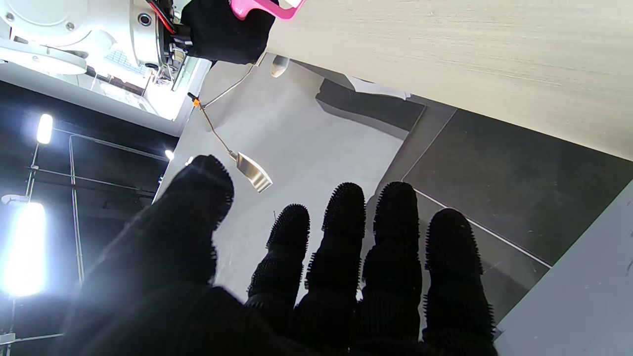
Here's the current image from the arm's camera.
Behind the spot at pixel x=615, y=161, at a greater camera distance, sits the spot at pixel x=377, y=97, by 32.0 cm.
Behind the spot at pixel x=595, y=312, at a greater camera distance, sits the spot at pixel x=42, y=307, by 212.8 cm.
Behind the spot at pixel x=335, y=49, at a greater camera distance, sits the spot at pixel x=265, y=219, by 28.1 cm.
